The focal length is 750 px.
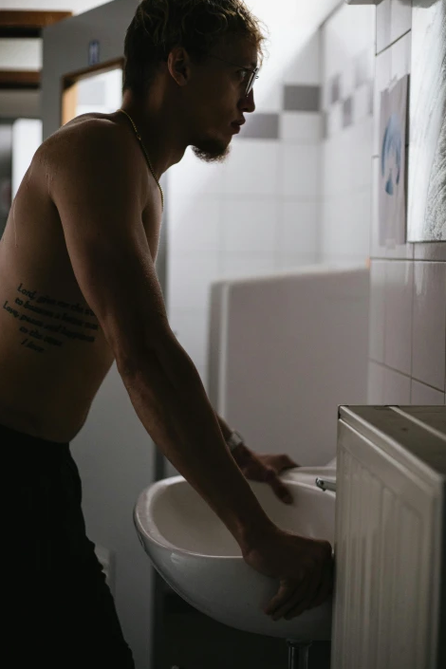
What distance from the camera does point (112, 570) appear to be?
217cm

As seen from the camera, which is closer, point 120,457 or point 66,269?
point 66,269

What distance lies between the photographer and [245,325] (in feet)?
6.56

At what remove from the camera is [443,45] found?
109 centimetres

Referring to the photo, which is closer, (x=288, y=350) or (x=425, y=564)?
(x=425, y=564)

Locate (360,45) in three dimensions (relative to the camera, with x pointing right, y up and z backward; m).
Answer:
(0.42, 0.90, -2.31)

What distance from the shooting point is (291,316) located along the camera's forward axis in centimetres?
198

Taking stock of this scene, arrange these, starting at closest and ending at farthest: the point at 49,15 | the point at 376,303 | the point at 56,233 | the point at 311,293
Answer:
the point at 56,233
the point at 376,303
the point at 311,293
the point at 49,15

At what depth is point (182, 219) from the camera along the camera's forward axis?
276 centimetres

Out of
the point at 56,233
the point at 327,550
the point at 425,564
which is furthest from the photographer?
the point at 56,233

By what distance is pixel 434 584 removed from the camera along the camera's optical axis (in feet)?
1.90

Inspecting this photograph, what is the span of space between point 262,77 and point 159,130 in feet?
5.59

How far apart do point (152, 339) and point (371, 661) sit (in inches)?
16.2

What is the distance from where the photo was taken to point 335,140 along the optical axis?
8.61 ft

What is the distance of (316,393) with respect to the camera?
2017 mm

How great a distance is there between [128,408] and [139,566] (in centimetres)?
44

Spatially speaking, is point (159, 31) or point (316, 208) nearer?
point (159, 31)

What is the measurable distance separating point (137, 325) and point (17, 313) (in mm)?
304

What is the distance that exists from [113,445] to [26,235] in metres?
1.16

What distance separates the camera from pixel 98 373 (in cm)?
119

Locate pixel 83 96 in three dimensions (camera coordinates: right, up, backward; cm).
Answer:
(-52, 89, -278)

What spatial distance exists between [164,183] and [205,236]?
0.26 meters

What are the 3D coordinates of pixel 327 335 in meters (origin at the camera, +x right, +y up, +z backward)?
(0.28, 0.00, -1.99)
